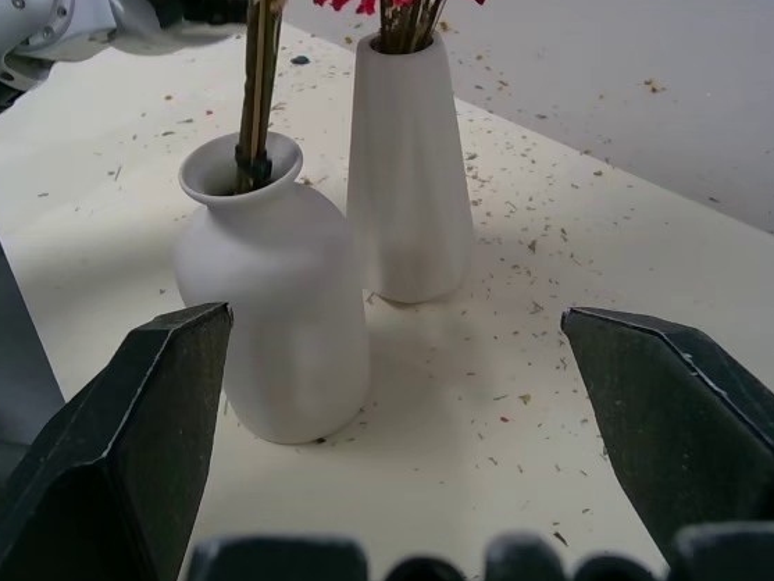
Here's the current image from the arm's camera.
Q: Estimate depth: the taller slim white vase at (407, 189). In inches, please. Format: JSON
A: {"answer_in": 10.9}
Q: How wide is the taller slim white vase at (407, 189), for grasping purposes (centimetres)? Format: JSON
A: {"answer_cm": 5.9}
